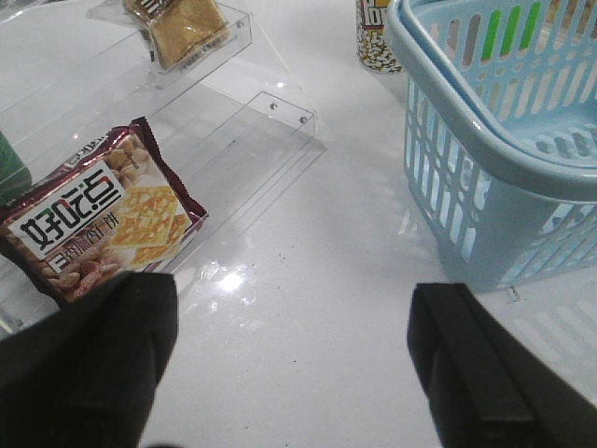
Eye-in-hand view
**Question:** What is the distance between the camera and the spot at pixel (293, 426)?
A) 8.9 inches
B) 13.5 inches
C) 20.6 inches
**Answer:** B

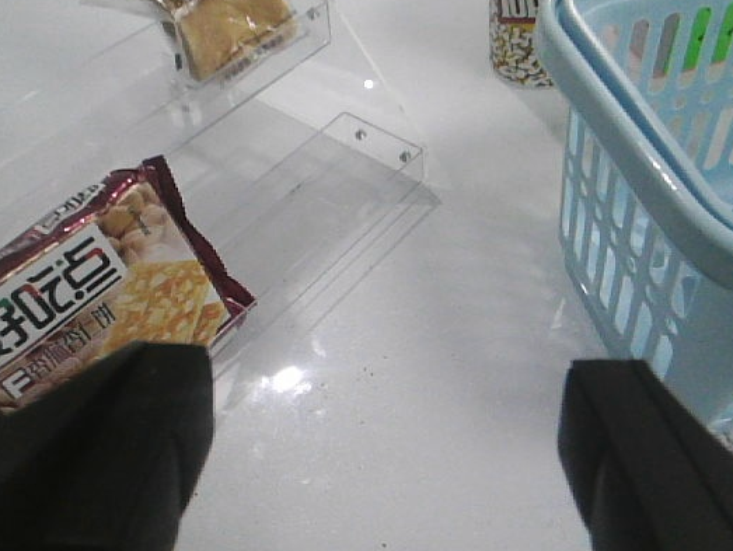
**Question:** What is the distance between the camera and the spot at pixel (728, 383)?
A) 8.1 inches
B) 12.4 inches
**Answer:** B

